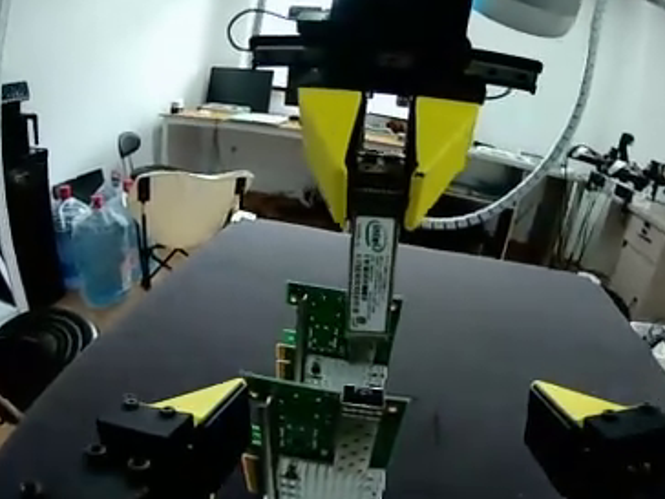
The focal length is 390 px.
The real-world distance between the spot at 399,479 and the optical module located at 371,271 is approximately 8.0 in.
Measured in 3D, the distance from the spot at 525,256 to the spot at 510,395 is 111.0 in.
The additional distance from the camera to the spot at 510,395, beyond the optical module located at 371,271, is 8.0 in.
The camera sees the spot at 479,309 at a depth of 19.2 in.
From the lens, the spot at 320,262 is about 22.4 in away.
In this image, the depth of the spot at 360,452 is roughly 5.7 in.
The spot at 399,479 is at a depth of 9.8 in.
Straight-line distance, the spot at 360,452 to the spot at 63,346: 29.6 in.
